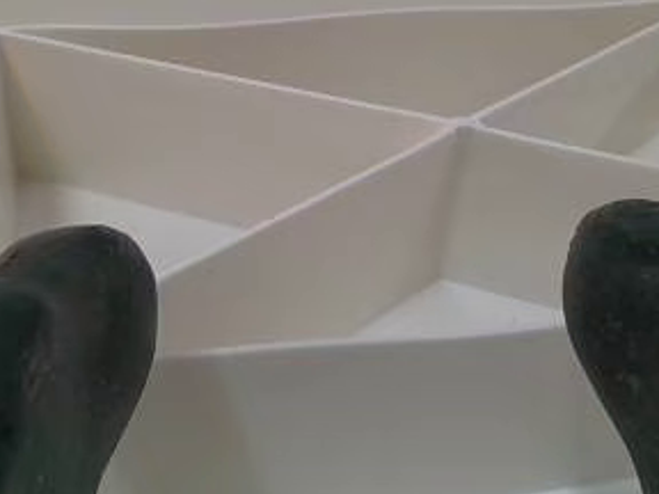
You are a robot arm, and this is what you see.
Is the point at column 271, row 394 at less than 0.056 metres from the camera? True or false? false
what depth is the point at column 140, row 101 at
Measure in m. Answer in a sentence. In this image, the depth of the point at column 140, row 101 is roughly 0.175 metres.
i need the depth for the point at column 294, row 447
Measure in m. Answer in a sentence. The point at column 294, row 447 appears at a camera distance of 0.127 metres.
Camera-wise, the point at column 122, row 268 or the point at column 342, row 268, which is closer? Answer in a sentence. In the comparison between the point at column 122, row 268 and the point at column 342, row 268, the closer to the camera is the point at column 122, row 268.
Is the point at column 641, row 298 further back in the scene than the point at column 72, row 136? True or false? false
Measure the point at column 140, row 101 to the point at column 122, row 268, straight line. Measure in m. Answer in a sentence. In the real scene, the point at column 140, row 101 and the point at column 122, row 268 are separated by 0.085 metres, point to point.
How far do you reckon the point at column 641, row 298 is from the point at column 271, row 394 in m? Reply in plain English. Straight-line distance, the point at column 641, row 298 to the point at column 271, row 394: 0.052 metres.
